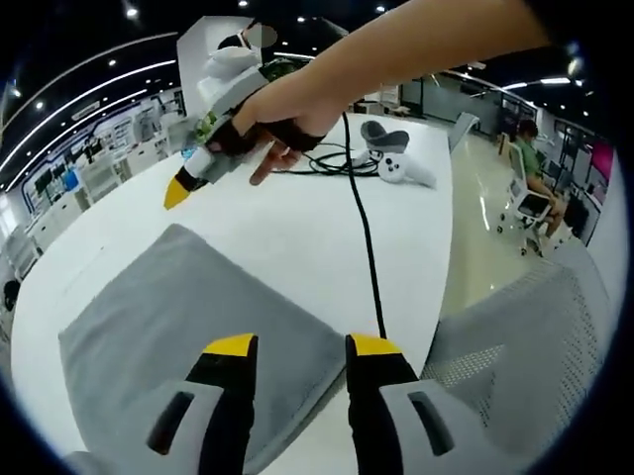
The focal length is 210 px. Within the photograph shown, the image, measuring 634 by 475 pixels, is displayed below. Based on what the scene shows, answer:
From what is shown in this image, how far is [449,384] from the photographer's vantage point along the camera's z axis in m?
0.126

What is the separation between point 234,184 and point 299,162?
7.19 inches

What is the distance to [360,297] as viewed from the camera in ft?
0.727

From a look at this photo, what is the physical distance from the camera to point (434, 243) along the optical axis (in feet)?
0.908

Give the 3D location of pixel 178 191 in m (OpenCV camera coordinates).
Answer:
(-0.152, -0.057, 0.203)

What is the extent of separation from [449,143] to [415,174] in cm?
70.2

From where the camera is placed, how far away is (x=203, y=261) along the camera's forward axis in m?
0.274

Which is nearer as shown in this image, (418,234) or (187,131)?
(418,234)

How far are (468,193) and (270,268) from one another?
2.886 metres

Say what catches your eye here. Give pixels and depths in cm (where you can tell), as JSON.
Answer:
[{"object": "black cable", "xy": [366, 230]}, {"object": "towel", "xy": [178, 317], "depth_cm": 20.4}, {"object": "mesh chair", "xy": [515, 346]}, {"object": "white controller", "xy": [401, 168], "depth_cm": 40.3}]

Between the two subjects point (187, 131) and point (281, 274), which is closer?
point (281, 274)

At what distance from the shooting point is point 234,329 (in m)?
0.196

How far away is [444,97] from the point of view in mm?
4149

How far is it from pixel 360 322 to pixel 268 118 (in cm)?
21.7

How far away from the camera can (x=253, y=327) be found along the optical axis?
0.199m

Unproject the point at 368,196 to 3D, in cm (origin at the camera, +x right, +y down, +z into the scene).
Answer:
(10.9, -8.4, 38.5)

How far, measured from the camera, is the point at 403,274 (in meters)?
0.240

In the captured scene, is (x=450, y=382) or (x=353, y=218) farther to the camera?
(x=353, y=218)
